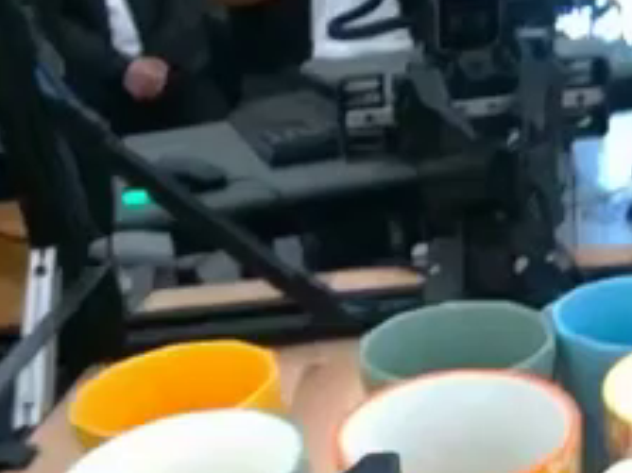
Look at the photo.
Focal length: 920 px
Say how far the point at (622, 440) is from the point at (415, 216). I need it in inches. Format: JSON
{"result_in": 32.4}
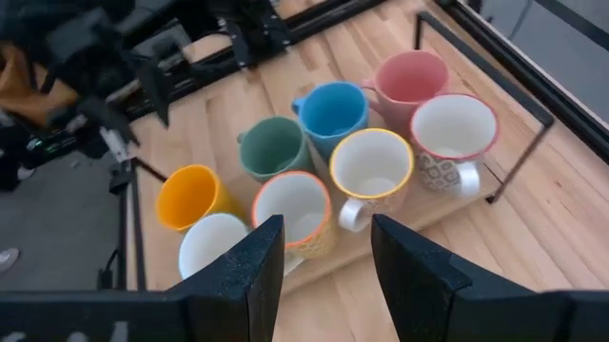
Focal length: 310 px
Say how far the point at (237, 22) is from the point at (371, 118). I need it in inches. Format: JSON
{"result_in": 14.9}
